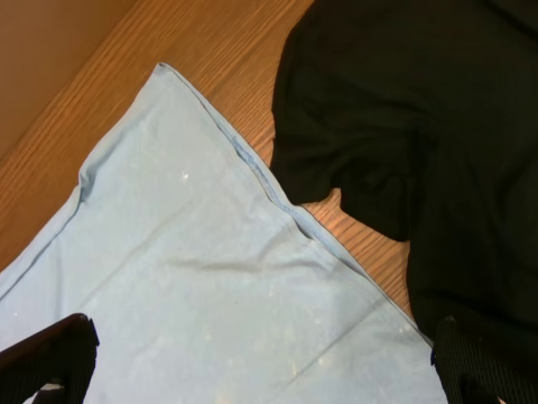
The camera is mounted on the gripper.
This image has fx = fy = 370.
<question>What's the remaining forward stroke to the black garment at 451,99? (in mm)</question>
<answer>The forward distance from the fingertips along the gripper's pointing direction to the black garment at 451,99 is 292 millimeters.</answer>
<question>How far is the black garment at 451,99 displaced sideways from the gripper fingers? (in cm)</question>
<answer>Measured sideways from the fingers, the position of the black garment at 451,99 is 18.0 centimeters to the right.</answer>
